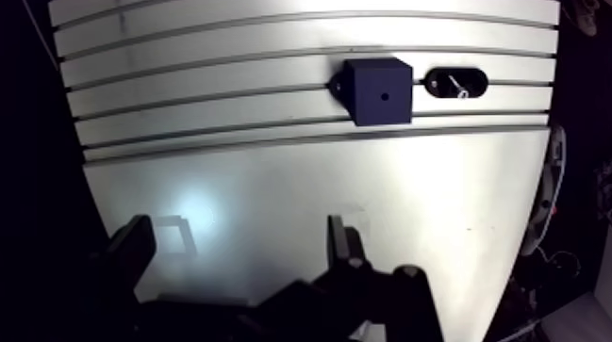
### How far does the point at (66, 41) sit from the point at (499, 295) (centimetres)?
97 cm.

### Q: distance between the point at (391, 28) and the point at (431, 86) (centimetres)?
10 cm.

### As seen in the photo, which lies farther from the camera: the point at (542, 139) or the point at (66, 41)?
The point at (542, 139).

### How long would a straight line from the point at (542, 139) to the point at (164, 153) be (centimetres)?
63 cm.

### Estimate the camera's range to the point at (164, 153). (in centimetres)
52 cm.

